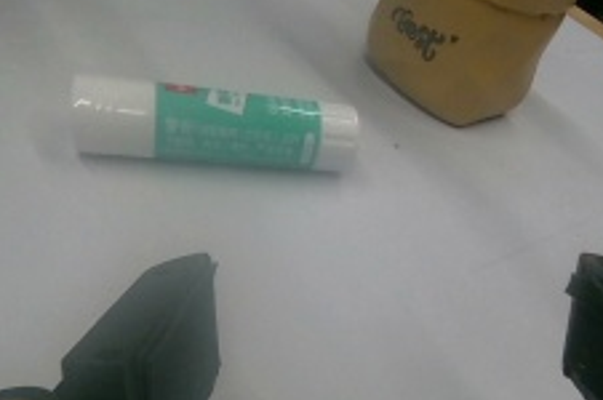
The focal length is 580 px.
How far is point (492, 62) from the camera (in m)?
0.254
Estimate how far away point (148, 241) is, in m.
0.179
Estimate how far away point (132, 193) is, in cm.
19.2
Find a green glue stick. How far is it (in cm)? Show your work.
Position in the image: (174, 124)
Edges: (73, 113), (355, 138)
Size in pixels = sqrt((355 - 73)**2 + (138 - 113)**2) = 283 px
Real size ~ 9.4 cm
Depth = focal length * real size / size in pixels = 580 * 9.4 / 283 = 19.3 cm
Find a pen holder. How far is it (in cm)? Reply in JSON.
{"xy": [465, 17], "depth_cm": 24.3}
